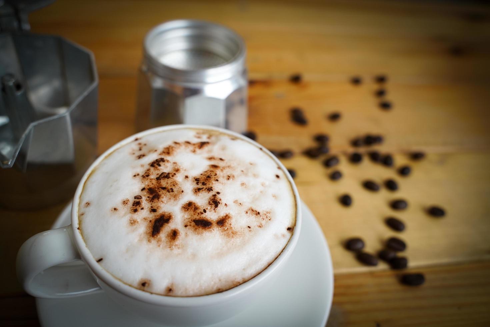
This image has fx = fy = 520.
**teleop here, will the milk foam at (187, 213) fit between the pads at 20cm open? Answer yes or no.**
yes

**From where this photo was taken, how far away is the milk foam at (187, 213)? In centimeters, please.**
22cm

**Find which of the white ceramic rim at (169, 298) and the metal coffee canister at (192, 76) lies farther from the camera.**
the metal coffee canister

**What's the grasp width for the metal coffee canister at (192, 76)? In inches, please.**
3in

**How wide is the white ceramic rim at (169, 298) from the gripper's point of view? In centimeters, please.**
9cm

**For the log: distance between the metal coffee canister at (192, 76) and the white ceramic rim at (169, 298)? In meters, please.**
0.16m

